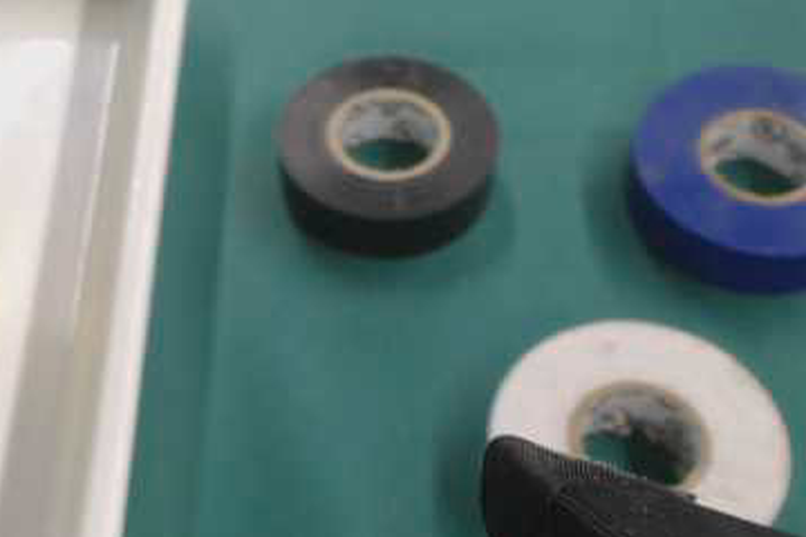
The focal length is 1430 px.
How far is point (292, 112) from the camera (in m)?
0.443
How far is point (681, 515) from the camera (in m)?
0.129
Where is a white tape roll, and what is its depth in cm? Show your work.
Location: (634, 381)
Endpoints: (518, 362), (788, 449)
Apparent size = sqrt((788 - 518)^2 + (449 - 362)^2) = 284 px
Actual size ≈ 7.3 cm
Distance = focal length * actual size / apparent size = 1430 * 7.3 / 284 = 36.8 cm
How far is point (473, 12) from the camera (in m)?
0.489
